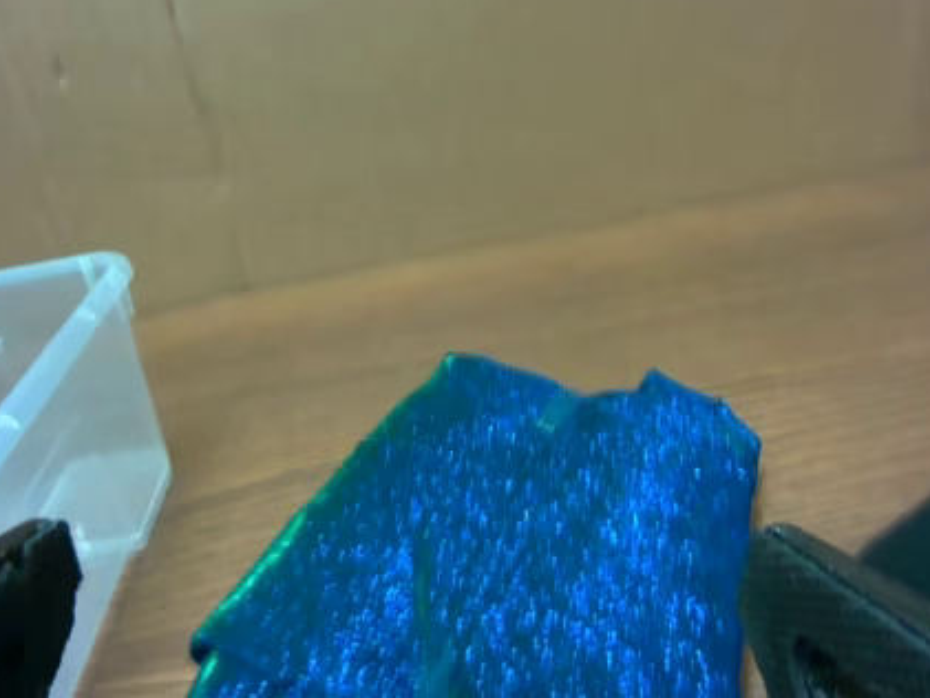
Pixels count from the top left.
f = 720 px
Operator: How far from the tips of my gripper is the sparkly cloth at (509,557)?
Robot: It measures 8.2 in.
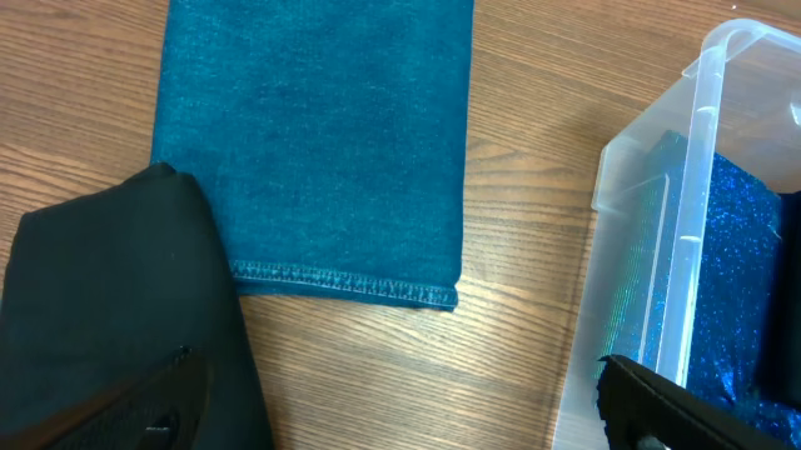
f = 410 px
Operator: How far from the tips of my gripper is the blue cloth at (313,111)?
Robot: It measures 9.0 in.
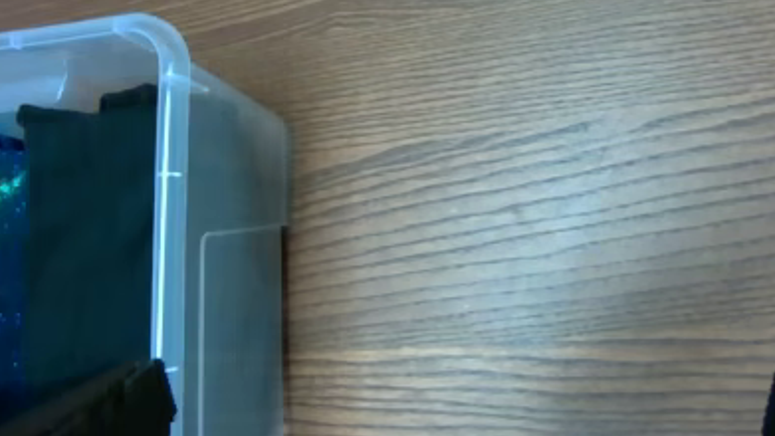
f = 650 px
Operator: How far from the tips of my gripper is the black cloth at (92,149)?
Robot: It measures 12.8 in.
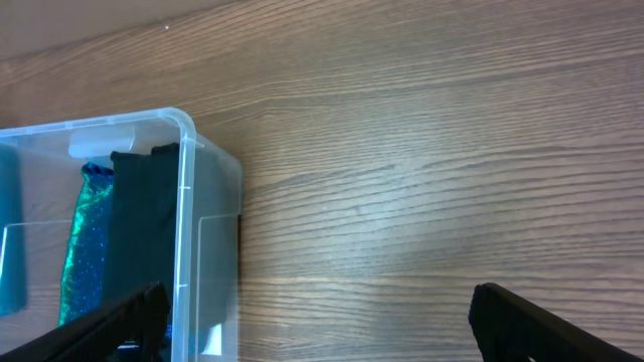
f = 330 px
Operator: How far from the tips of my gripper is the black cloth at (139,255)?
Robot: It measures 12.5 in.
